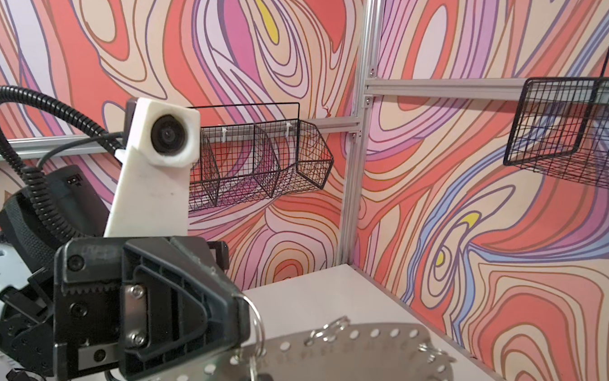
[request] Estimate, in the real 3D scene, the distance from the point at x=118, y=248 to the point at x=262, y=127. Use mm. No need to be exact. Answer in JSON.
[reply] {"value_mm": 576}
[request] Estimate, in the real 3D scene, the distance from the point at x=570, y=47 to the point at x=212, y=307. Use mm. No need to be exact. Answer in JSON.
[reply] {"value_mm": 624}
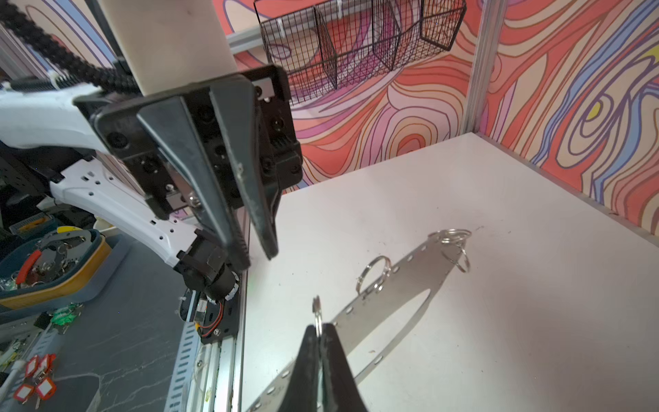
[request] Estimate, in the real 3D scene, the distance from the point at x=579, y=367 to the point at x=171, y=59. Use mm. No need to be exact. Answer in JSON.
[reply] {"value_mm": 520}
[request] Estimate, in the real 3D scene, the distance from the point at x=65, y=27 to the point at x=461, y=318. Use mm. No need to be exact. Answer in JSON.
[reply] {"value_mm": 876}
